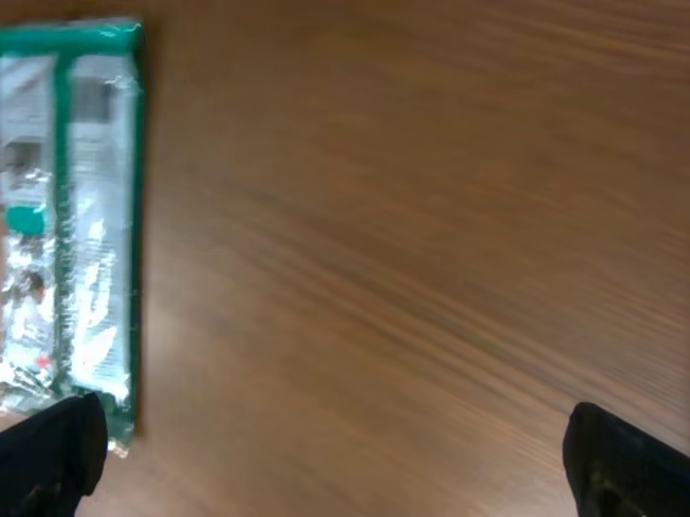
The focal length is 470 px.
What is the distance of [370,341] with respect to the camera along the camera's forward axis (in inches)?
11.02

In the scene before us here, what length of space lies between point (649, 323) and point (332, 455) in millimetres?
191

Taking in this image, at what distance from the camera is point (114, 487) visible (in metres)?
0.355

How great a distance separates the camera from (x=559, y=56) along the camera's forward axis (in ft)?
0.779

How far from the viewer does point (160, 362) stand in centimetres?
33.1

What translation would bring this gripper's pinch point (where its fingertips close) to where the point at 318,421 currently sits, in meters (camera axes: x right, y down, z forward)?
(-0.012, 0.069, 0.200)

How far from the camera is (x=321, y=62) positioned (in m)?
0.277

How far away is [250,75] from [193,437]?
0.251 metres

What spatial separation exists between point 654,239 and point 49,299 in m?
0.398

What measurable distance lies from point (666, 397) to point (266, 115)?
0.266m

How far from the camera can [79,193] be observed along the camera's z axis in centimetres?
32.7

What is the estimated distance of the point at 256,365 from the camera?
0.306 metres

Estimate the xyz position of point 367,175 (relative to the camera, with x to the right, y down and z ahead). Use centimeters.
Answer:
(1.3, -4.8, 27.3)

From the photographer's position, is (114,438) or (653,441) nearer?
(653,441)

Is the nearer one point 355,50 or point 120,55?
point 355,50

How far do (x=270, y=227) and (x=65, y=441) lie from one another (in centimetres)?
21.8

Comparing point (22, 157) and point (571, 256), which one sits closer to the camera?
point (571, 256)

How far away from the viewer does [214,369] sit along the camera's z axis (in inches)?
12.47

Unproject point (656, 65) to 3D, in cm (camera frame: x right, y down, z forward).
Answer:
(14.7, -9.1, 22.5)

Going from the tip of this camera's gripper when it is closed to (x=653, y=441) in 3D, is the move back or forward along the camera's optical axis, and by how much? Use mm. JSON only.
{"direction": "back", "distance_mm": 17}

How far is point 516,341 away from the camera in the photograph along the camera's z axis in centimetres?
25.4

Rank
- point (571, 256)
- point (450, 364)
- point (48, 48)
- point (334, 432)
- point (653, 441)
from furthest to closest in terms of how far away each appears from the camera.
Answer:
point (48, 48) → point (334, 432) → point (450, 364) → point (571, 256) → point (653, 441)

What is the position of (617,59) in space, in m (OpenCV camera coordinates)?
(0.132, -0.096, 0.230)

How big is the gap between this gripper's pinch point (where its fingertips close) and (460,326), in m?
0.181

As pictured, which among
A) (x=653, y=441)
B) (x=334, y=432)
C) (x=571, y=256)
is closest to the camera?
(x=653, y=441)

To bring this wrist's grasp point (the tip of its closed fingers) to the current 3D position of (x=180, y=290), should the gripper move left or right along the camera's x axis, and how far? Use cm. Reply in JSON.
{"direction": "left", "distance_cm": 11.0}

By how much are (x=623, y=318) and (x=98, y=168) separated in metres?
0.335
